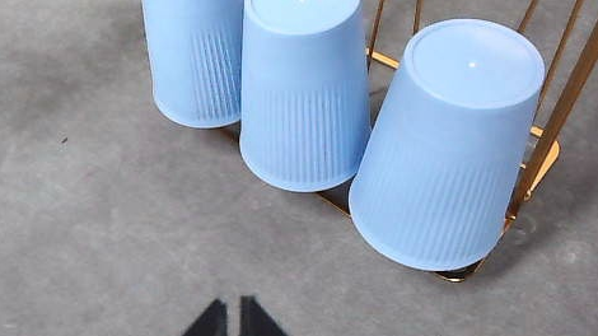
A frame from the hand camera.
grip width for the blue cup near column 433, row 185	0.066 m
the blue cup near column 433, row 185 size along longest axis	0.127 m
